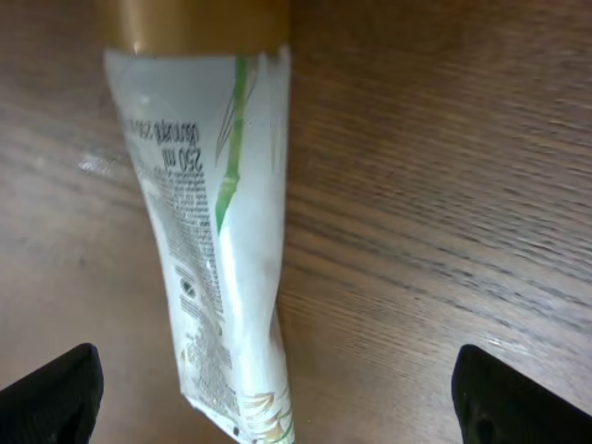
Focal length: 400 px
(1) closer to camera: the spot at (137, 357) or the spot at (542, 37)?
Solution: spot at (542, 37)
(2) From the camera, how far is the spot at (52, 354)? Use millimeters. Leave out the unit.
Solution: 245
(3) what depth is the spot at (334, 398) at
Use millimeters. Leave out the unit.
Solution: 195
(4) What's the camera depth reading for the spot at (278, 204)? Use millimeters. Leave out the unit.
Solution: 128
